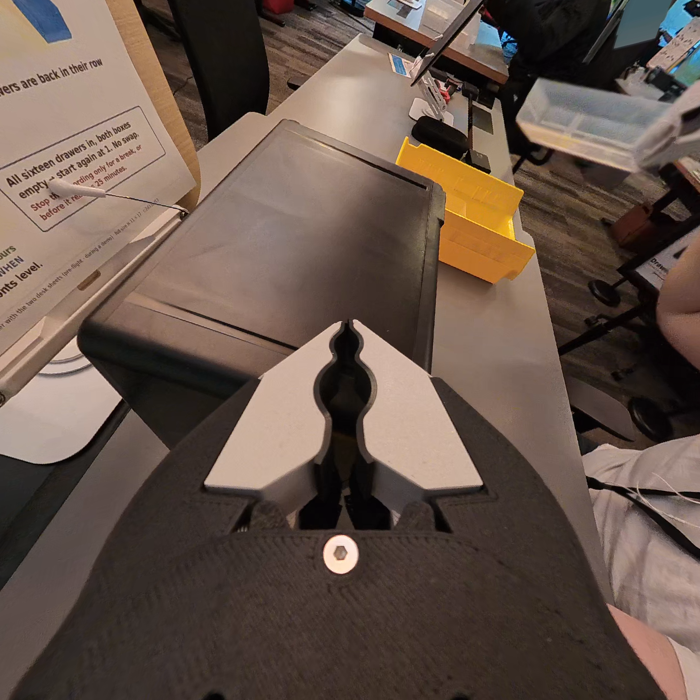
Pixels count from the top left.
Input: Which is the more distant of the spot at pixel 117,477 and the spot at pixel 654,484?
Output: spot at pixel 654,484
Input: Work out how far the spot at pixel 572,686 is from the camera's viewpoint. (in millimetres)
Output: 38
Input: What's the range from the camera to the spot at pixel 325,178 (millimetres)?
Output: 229
Input: Depth to the spot at pixel 47,239, please. (in millimetres)
Output: 185
Input: I'd like the distance from the camera to the spot at pixel 610,562. (in millimetres)
Output: 377
Input: I want to know how far the spot at pixel 541,462 is from the camera. (in millimetres)
Output: 410
